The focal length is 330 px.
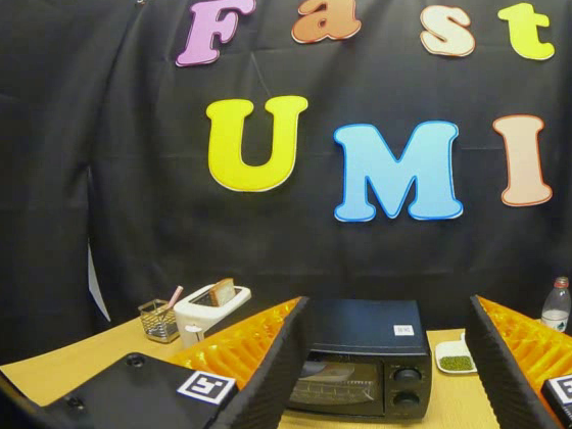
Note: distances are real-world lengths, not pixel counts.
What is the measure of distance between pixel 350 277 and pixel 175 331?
49.6 centimetres

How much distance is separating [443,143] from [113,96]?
3.962ft

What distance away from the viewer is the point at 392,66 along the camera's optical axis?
86.0 cm

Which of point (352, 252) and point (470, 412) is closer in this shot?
point (470, 412)

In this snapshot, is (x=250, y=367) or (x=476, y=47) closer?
(x=250, y=367)

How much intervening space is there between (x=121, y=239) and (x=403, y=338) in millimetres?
990

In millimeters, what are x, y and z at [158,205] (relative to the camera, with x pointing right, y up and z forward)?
(-422, 19, 1045)

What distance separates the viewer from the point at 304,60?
936mm

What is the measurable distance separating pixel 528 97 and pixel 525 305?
2.395 feet

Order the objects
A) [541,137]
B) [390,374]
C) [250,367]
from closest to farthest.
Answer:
[250,367] → [390,374] → [541,137]

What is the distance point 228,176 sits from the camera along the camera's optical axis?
0.976 metres

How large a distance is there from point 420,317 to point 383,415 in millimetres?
201

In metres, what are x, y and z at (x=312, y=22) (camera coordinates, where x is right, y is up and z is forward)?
(0.039, 0.717, 0.944)

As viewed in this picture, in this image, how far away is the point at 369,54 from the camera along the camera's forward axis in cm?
88.1

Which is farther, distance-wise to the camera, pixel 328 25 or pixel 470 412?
pixel 328 25

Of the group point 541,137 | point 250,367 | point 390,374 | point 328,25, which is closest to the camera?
point 250,367

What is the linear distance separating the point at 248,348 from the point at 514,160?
36.59 inches

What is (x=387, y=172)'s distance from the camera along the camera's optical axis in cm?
85.3

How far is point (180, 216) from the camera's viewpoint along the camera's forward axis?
1.017 metres

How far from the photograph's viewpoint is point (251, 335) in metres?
0.129

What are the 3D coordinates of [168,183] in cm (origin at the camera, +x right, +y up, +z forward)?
(-38.8, 9.9, 103.6)

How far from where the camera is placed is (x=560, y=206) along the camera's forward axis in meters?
0.719

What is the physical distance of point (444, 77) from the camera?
81.7 cm
